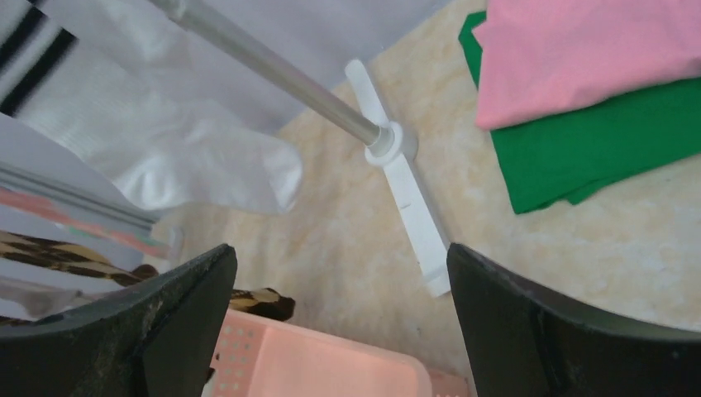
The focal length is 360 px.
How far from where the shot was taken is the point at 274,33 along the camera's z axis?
521mm

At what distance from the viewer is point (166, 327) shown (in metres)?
0.091

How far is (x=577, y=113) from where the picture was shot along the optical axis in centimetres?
27.2

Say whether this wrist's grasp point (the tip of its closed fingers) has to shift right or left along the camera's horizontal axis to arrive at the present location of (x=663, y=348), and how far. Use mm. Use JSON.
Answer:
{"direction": "right", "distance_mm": 47}

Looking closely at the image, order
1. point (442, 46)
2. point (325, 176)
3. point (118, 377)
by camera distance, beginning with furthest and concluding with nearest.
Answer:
point (325, 176) > point (442, 46) > point (118, 377)

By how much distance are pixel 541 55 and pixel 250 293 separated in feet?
1.051

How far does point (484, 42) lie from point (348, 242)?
25.1 centimetres

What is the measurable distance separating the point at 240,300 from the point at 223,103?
41.4 cm

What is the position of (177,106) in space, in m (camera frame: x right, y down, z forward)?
(-0.142, -0.078, 0.291)

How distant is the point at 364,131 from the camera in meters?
0.380

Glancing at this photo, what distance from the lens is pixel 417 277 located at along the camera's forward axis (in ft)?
1.107

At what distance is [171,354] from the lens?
0.094 m

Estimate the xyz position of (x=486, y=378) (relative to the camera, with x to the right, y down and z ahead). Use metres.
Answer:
(0.041, 0.054, 0.108)

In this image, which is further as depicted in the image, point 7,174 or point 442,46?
point 7,174

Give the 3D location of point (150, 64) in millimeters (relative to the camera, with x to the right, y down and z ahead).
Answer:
(-153, -104, 270)

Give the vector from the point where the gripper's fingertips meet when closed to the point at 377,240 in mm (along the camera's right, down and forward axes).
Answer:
(33, 22, 241)

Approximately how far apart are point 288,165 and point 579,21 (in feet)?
0.912

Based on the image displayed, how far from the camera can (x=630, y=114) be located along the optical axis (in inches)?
9.81

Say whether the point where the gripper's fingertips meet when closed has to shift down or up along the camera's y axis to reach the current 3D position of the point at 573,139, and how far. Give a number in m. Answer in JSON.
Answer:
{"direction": "up", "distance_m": 0.067}

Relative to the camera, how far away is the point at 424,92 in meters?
0.433

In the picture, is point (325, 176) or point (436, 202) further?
point (325, 176)

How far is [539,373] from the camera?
0.079 metres

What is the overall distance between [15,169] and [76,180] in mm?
106

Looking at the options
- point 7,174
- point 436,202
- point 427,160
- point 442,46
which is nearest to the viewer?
point 436,202

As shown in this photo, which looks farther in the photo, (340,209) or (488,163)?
(340,209)

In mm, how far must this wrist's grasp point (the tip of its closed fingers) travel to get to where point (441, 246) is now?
183

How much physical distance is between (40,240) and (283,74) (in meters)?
0.233
